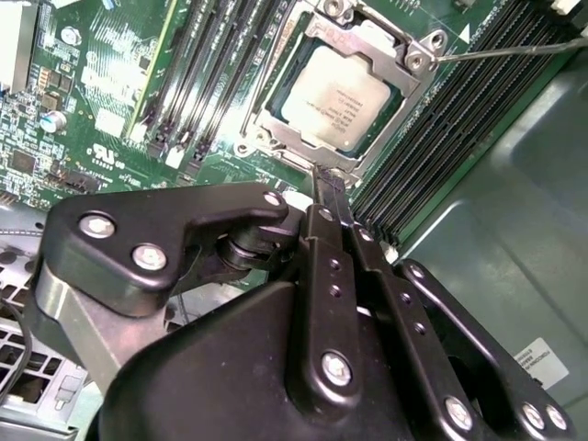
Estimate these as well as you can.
Range to the cpu cover at (372, 38)? Reply in plain English.
Answer: The cpu cover at (372, 38) appears at a camera distance of 16.2 cm.
Range to the pale silvery cpu at (335, 96)? Reply in plain English.
Answer: The pale silvery cpu at (335, 96) appears at a camera distance of 17.5 cm.
Range to the thin metal locking lever at (514, 50)? Reply in plain English.
Answer: The thin metal locking lever at (514, 50) appears at a camera distance of 13.0 cm.
Range to the spot at (328, 200)? Reply in plain English.
Answer: The spot at (328, 200) appears at a camera distance of 14.0 cm.
Range to the spot at (64, 211)? Reply in plain English.
Answer: The spot at (64, 211) appears at a camera distance of 7.0 cm.
Range to the spot at (527, 364)? Reply in plain English.
Answer: The spot at (527, 364) appears at a camera distance of 13.7 cm.
Can you tell how far the spot at (299, 240) is from the camera? Reply in plain English.
Answer: The range from the camera to the spot at (299, 240) is 11.0 cm.
